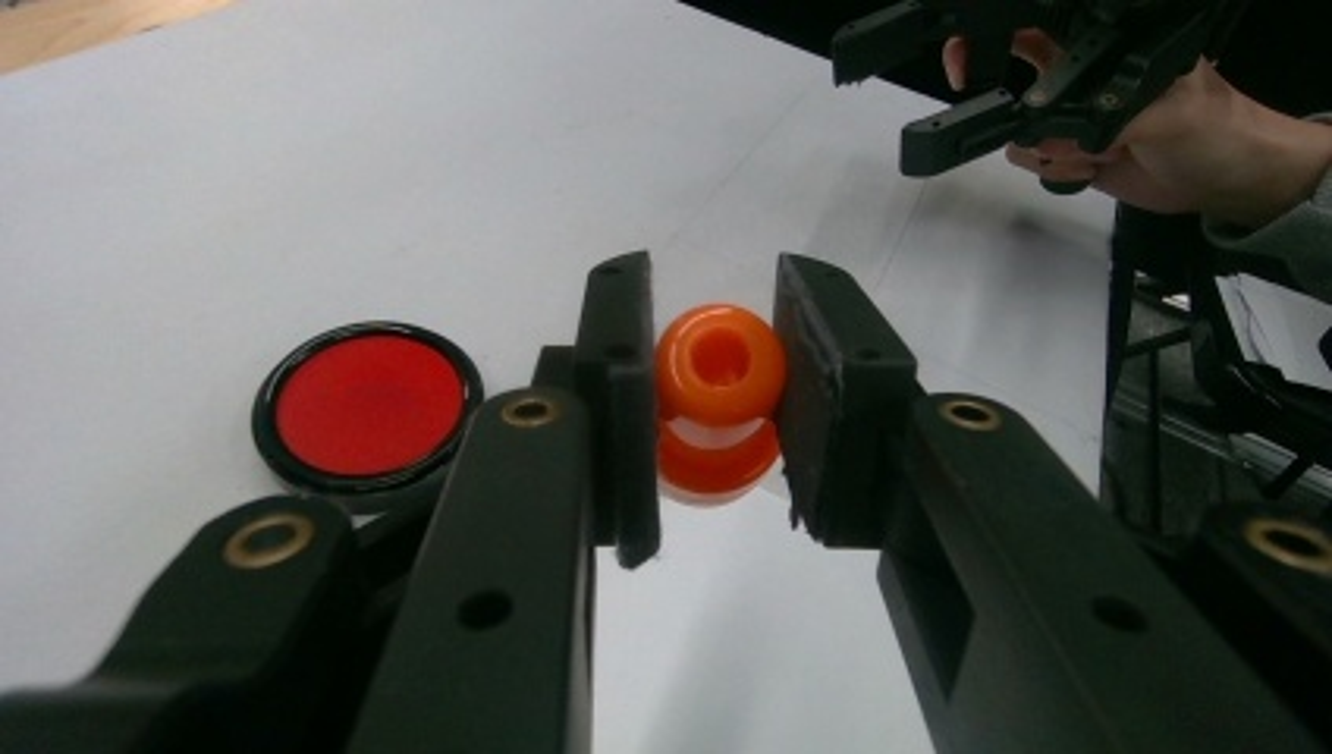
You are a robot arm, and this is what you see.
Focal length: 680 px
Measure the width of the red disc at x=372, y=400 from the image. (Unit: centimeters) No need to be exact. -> 6 centimeters
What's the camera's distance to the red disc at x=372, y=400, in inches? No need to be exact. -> 8 inches
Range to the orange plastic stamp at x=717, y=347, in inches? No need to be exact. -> 4 inches
